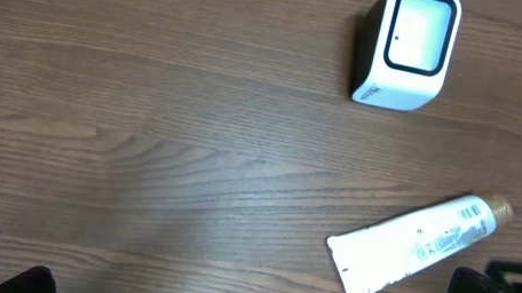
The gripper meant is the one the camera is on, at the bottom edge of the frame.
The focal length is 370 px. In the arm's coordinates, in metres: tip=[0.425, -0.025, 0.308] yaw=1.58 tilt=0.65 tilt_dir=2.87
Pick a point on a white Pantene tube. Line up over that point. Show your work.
White Pantene tube: at (384, 252)
Where the gripper would land: (182, 233)
Offset right in the image ≈ 0.231 m
Offset up in the image ≈ -0.021 m
Image right, in the arm's axes = (cos(yaw), sin(yaw)) = (cos(1.58), sin(1.58)) = (-0.009, 1.000)
Image up, in the arm's axes = (-sin(yaw), cos(yaw)) = (-1.000, -0.009)
Move = offset right * image right + offset up * image up = 0.231 * (-0.009, 1.000) + (-0.021) * (-1.000, -0.009) = (0.019, 0.231) m
New position = tip + move = (0.425, -0.025) + (0.019, 0.231) = (0.444, 0.206) m
Distance to move = sqrt(0.019^2 + 0.231^2) = 0.232 m
Lined up to begin with (within 0.02 m)? 0.232 >= 0.02, so no
